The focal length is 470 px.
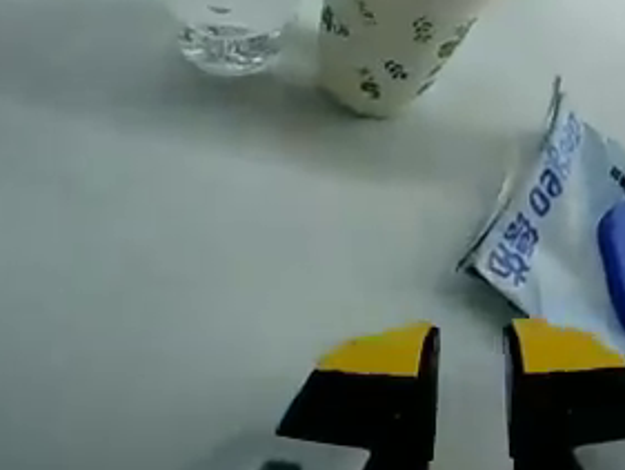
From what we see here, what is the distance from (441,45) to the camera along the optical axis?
0.478 ft

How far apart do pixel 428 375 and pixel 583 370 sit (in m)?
0.031

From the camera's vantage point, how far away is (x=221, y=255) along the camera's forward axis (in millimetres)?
154

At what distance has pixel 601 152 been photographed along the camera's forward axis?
18.0 cm

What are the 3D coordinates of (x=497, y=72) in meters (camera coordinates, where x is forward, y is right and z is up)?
(0.212, 0.092, 0.081)

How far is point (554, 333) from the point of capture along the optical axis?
0.095m

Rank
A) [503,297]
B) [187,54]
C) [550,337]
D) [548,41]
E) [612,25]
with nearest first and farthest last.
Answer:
[550,337] < [503,297] < [187,54] < [548,41] < [612,25]

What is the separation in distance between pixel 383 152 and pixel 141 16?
12.8 cm

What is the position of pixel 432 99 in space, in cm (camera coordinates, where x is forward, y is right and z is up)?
(19.6, 5.2, 6.0)

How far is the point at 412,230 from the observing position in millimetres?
167

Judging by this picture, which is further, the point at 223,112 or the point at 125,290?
the point at 223,112

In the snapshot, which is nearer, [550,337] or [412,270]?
[550,337]

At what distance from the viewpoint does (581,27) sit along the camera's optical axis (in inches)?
9.73

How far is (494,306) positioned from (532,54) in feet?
0.503

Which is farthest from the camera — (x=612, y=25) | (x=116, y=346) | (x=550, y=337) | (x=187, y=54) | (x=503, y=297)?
(x=612, y=25)

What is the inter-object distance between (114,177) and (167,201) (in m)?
0.023

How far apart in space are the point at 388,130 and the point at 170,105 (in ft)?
0.292

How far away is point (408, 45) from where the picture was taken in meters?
0.141

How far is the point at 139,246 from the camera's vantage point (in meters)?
0.150

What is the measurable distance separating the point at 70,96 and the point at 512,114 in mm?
199

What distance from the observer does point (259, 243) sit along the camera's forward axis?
0.515 ft

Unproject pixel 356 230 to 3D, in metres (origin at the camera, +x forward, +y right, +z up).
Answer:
(0.164, 0.015, 0.002)

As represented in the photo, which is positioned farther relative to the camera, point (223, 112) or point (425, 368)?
point (223, 112)
